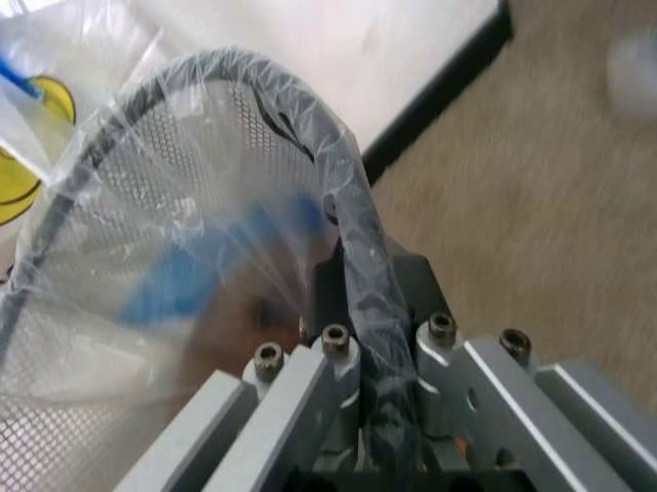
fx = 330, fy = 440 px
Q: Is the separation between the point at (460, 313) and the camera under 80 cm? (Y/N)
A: Y
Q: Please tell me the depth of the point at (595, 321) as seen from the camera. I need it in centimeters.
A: Maybe 32.1 cm.
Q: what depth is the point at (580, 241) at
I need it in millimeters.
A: Roughly 354 mm from the viewpoint.
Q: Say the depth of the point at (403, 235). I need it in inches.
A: Close to 19.2 in.
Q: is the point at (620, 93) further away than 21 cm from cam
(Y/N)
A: Y
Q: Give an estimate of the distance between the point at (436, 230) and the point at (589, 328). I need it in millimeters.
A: 190 mm or so.
